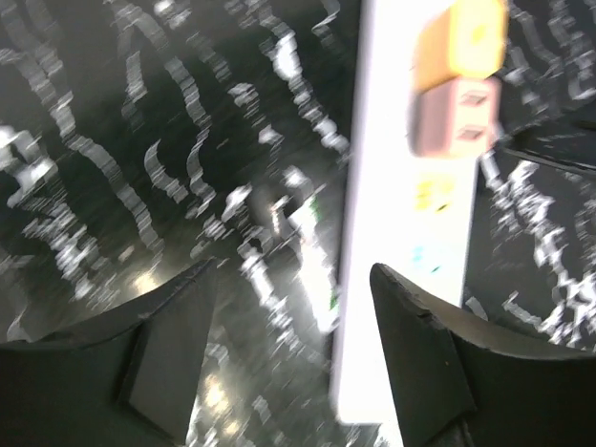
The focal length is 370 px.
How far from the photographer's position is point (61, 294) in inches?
9.62

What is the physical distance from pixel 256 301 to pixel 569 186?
0.848ft

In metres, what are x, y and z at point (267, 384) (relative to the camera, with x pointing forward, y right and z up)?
(0.270, -0.022, -0.117)

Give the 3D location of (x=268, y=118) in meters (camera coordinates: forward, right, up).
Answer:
(0.253, -0.020, 0.071)

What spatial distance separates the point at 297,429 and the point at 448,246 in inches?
6.83

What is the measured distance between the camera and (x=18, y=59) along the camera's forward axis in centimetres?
22.9

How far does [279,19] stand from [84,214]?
183 millimetres

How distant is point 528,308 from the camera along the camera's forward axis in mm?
294

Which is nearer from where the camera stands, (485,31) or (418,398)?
(418,398)

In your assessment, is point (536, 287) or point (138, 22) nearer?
point (138, 22)

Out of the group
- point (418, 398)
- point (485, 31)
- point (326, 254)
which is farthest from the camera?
point (326, 254)

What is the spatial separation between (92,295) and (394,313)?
21.5 cm

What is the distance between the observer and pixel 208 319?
13.8 centimetres

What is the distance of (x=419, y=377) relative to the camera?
0.09m

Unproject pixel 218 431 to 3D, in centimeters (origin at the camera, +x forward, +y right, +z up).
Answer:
(26.8, -5.8, -15.1)

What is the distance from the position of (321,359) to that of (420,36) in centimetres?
22.7

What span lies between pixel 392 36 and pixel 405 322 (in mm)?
192

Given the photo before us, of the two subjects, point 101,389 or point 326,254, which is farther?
point 326,254

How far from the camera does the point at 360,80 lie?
23.7 cm

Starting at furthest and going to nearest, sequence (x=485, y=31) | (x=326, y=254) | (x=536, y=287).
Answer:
(x=536, y=287) → (x=326, y=254) → (x=485, y=31)

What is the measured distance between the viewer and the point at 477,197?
0.28 m

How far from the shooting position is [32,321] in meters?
0.24

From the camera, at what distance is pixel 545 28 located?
27.5 centimetres
